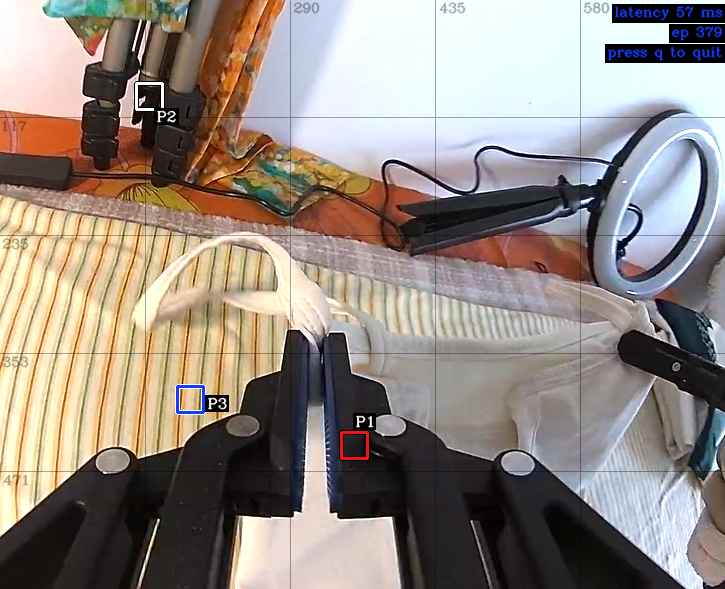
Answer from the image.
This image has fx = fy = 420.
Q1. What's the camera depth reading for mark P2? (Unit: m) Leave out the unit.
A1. 0.22

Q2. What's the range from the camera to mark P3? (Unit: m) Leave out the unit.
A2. 0.18

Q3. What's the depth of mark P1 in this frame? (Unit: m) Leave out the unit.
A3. 0.08

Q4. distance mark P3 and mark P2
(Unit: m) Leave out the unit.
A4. 0.19

